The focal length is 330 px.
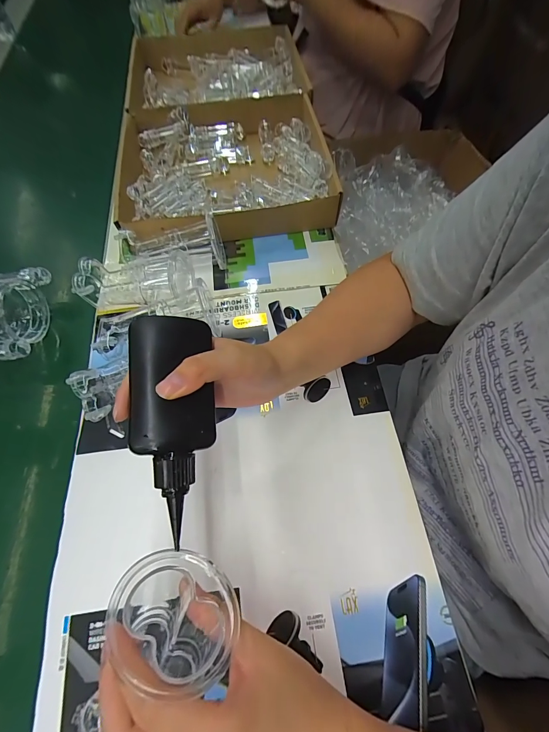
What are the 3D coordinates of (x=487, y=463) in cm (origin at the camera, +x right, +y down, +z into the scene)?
(16.7, 7.7, 26.0)

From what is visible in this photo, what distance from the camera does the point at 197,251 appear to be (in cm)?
43.6

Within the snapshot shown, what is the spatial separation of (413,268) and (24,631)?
1.975 feet

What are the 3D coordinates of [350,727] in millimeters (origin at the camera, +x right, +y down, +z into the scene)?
(45, 212, 194)

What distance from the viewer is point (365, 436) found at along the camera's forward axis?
0.352 m

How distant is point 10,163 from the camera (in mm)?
1027

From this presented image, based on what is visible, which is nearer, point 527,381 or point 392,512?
point 527,381

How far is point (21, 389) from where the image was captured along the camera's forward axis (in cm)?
45.6

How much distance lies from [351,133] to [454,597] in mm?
918

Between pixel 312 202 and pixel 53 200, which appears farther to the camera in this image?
pixel 53 200

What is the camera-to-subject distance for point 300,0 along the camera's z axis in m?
0.645

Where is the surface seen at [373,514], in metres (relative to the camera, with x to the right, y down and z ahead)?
(0.095, 0.143, 0.319)

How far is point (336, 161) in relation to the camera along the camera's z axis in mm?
732

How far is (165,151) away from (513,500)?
0.685 m

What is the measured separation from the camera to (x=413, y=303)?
359mm

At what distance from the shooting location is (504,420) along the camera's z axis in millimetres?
247

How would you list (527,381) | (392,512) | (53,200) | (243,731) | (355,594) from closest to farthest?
1. (243,731)
2. (527,381)
3. (355,594)
4. (392,512)
5. (53,200)

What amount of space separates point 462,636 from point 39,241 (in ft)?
5.503

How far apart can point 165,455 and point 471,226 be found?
300 mm

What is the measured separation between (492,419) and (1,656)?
0.559 metres

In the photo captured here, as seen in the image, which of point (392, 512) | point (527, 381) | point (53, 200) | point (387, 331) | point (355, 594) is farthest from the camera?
point (53, 200)

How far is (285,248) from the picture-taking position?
47.8cm
